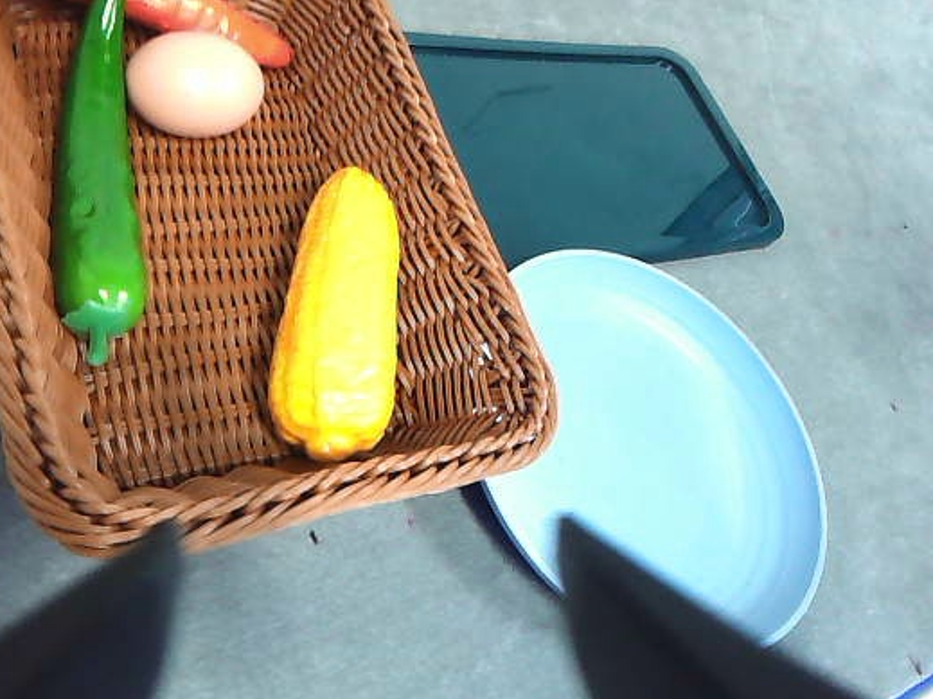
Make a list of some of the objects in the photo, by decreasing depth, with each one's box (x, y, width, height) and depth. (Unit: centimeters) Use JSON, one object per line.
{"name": "dark green tray", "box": [410, 34, 374, 232], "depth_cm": 52.4}
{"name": "light blue plate", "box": [485, 250, 340, 393], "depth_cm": 41.8}
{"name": "brown egg", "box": [126, 31, 138, 107], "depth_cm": 34.7}
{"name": "yellow corn", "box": [270, 167, 129, 293], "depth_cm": 29.8}

